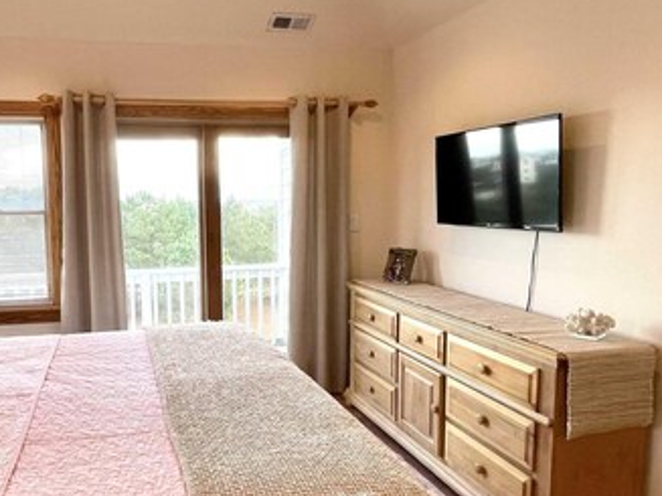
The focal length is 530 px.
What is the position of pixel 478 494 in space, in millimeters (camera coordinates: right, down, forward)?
(645, 1156, 2665)

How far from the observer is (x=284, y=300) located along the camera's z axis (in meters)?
4.11

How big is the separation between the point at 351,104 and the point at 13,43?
2.35 meters

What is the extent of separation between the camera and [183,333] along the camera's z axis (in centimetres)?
251

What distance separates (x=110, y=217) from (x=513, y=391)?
2497mm

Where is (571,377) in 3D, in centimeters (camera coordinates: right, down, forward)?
(86, 49, 222)

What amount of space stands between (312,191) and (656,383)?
220cm

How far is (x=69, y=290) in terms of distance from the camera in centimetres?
319

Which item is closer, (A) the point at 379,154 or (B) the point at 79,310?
(B) the point at 79,310

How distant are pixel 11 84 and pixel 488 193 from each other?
298cm

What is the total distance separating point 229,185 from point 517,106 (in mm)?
1860

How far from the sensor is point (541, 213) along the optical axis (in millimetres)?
2757

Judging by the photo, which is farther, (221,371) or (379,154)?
(379,154)

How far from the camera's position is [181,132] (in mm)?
3555

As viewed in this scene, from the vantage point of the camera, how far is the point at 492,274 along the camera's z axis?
10.7 feet

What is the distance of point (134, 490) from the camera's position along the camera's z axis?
119cm

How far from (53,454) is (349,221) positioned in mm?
2898

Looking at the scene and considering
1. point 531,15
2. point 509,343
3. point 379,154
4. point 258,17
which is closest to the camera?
point 509,343

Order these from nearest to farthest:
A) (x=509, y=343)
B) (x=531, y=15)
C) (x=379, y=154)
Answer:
(x=509, y=343), (x=531, y=15), (x=379, y=154)

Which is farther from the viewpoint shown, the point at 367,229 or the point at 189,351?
the point at 367,229

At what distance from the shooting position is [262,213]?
155 inches

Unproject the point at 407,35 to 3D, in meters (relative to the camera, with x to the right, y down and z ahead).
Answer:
(0.47, -1.46, 3.82)

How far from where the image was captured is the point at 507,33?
10.2ft
